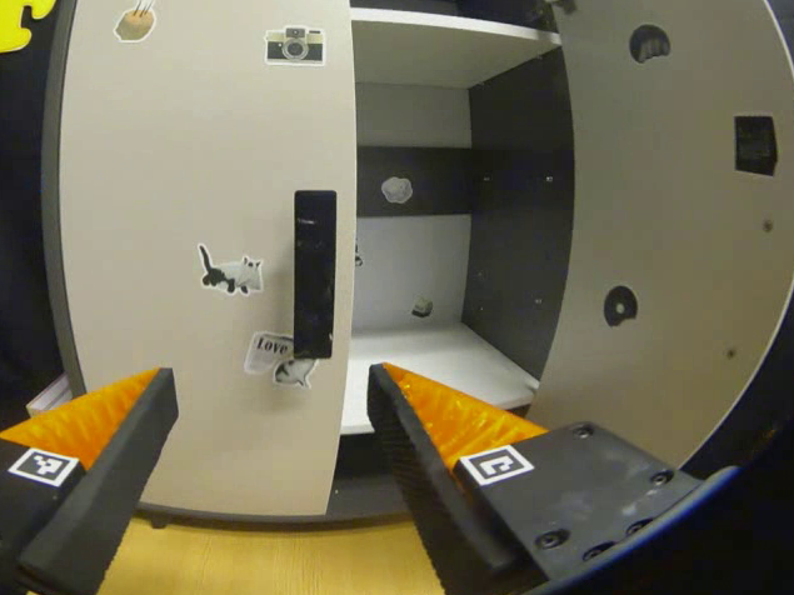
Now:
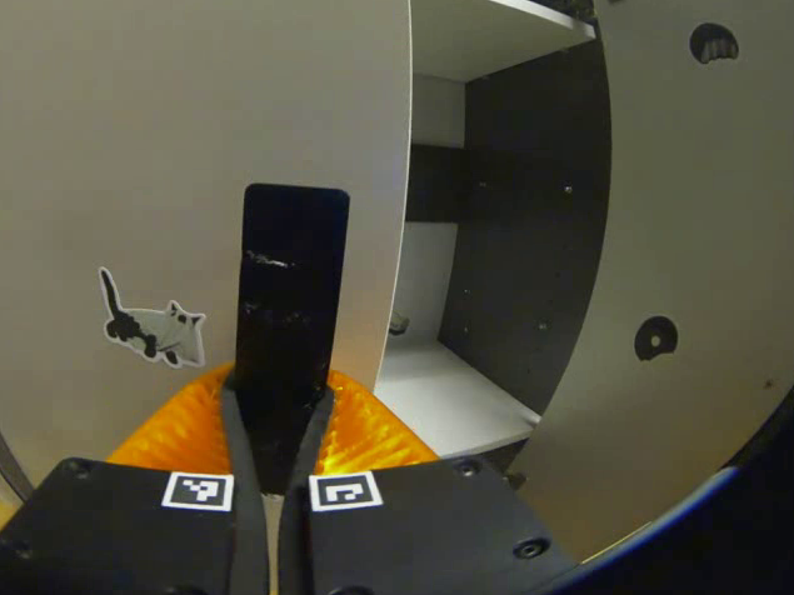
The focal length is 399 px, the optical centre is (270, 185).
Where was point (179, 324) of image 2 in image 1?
[251, 280]
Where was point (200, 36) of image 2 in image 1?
[250, 118]
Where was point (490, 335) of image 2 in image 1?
[499, 308]
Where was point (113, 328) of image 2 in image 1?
[212, 285]
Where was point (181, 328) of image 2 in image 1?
[252, 282]
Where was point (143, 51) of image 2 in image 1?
[219, 129]
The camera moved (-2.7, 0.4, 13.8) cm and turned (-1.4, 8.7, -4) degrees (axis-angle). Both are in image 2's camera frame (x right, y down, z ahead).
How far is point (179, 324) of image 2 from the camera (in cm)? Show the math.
In image 1: (251, 280)
Lens distortion: too large to triangulate
Estimated depth ≈ 16.6 cm
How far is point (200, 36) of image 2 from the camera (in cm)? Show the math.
In image 1: (250, 118)
Lens distortion: too large to triangulate
Estimated depth ≈ 16.3 cm
